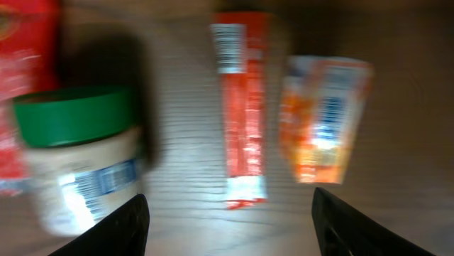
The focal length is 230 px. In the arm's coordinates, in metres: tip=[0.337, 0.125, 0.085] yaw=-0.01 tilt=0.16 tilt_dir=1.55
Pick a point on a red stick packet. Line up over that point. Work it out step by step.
Red stick packet: pixel (238, 28)
Where the gripper would land: (225, 138)
Offset right in the image: about 0.009 m
Offset up in the image: about 0.082 m
Image right, in the arm's axes = (cos(yaw), sin(yaw)) = (cos(-0.01), sin(-0.01)) = (1.000, -0.010)
Image up, in the arm's axes = (-sin(yaw), cos(yaw)) = (0.010, 1.000)
Move = offset right * image right + offset up * image up = 0.009 * (1.000, -0.010) + 0.082 * (0.010, 1.000) = (0.010, 0.082) m
Target = tip + move = (0.337, 0.125) + (0.010, 0.082) = (0.347, 0.207) m
Length of the move = sqrt(0.010^2 + 0.082^2) = 0.083 m
Lined up before moving (within 0.02 m)? 0.083 >= 0.02, so no
